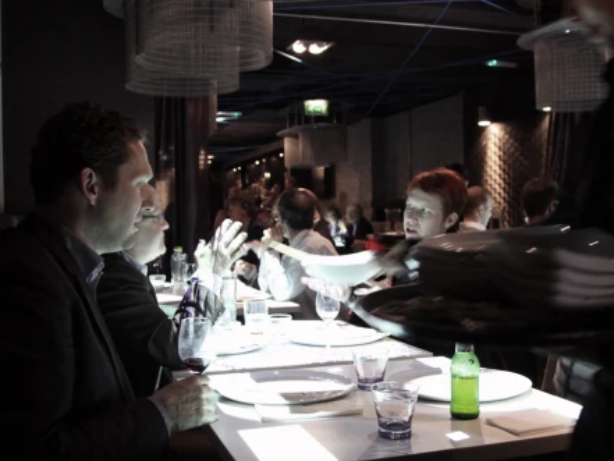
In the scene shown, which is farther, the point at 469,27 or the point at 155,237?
the point at 469,27

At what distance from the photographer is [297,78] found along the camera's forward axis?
10252mm

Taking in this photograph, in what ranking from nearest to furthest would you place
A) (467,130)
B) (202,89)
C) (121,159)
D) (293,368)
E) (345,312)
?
1. (121,159)
2. (293,368)
3. (345,312)
4. (202,89)
5. (467,130)

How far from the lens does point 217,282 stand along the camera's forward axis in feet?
11.0

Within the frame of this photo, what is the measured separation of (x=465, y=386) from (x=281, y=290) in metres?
2.34

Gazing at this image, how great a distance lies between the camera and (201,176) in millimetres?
7563

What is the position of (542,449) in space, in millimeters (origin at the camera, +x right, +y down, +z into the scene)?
(498, 463, 1509)

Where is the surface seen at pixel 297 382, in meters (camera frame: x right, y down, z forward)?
(-0.03, 0.42, 1.99)

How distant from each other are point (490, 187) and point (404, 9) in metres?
4.09

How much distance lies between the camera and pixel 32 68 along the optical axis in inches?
240

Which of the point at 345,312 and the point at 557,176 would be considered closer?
the point at 345,312

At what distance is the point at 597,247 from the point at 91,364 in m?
1.01

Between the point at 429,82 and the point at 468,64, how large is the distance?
3.45ft

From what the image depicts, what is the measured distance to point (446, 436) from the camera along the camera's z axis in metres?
1.54

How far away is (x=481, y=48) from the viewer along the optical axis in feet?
27.5

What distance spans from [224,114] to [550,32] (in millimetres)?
9165

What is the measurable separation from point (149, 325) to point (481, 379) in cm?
104

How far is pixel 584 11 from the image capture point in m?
1.10

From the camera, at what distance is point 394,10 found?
709 cm

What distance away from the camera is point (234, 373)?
2.14 m

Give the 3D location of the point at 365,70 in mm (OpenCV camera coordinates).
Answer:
(776, -2121, 9523)

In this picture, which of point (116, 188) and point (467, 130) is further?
point (467, 130)

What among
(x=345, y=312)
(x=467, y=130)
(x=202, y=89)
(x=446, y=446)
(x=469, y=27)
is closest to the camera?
(x=446, y=446)
